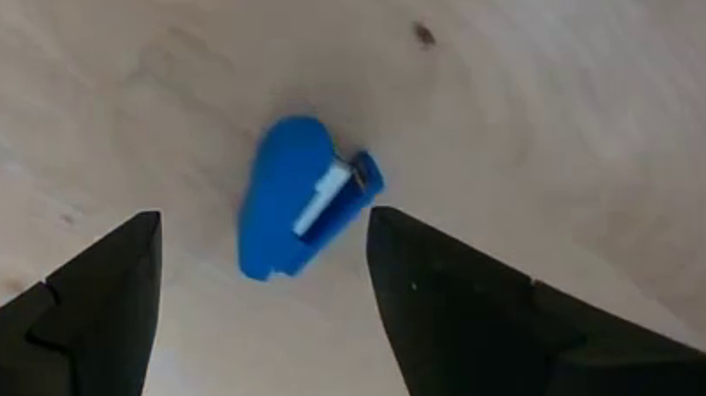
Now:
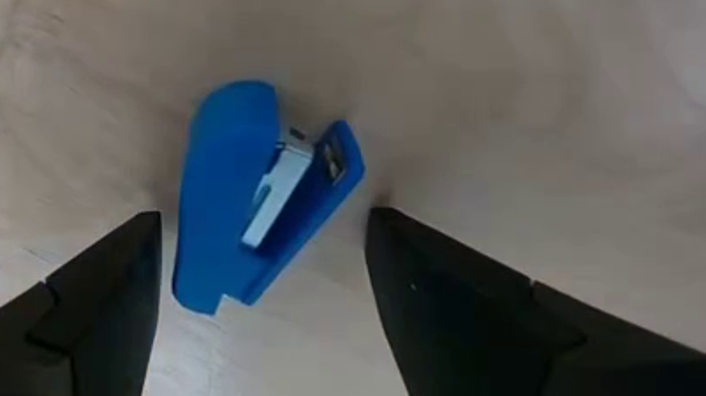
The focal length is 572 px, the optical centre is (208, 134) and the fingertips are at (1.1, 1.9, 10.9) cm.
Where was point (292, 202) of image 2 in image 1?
[332, 204]
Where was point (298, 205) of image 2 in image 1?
[335, 207]
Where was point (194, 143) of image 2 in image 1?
[261, 156]
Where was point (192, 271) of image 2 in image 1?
[253, 249]
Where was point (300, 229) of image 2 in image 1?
[333, 225]
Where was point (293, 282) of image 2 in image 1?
[316, 267]
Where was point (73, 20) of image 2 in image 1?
[186, 62]
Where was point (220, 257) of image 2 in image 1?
[275, 240]
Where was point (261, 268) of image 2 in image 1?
[303, 250]
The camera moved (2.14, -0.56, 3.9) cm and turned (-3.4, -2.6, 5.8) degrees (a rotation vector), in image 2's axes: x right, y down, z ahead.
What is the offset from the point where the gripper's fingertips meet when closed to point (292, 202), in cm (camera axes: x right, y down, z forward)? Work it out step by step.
Same point in image 1: (332, 204)
Lens distortion: small
With the camera's turn undone = (332, 204) rotated by (3.4, 2.6, -5.8) degrees = (364, 156)
Parallax in x = 364 - 292 = 72 px
Pixels from centre = 364 - 208 = 156 px
Depth = (focal length * move right - pixels from centre * move ahead) / parallax = (572 * 2.14 - 156 * 3.9) / 72 = (1224.08 - 608.4) / 72 = 615.68 / 72 = 8.6 cm
Right of the camera = (x - centre x) * depth / focal length = (292 - 208) * 8.6 / 572 = 1.3 cm
Down from the camera = (y - centre y) * depth / focal length = (202 - 134) * 8.6 / 572 = 1.0 cm
Offset = (right, down, depth) - fingertips = (1.3, 1.0, 8.6) - (1.1, 1.9, 10.9) = (0.2, -0.9, -2.3) cm
Between the fingers? maybe
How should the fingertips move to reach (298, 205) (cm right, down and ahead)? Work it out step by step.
Same point in image 1: (335, 207)
Lens distortion: small
With the camera's turn undone = (335, 207) rotated by (3.4, 2.6, -5.8) degrees = (367, 159)
Parallax in x = 367 - 298 = 69 px
Pixels from centre = 367 - 208 = 159 px
Depth = (focal length * move right - pixels from centre * move ahead) / parallax = (572 * 2.14 - 159 * 3.9) / 69 = (1224.08 - 620.1) / 69 = 603.98 / 69 = 8.8 cm
Right of the camera = (x - centre x) * depth / focal length = (298 - 208) * 8.8 / 572 = 1.4 cm
Down from the camera = (y - centre y) * depth / focal length = (205 - 134) * 8.8 / 572 = 1.1 cm
Offset = (right, down, depth) - fingertips = (1.4, 1.1, 8.8) - (1.1, 1.9, 10.9) = (0.3, -0.8, -2.1) cm
Between the fingers? maybe
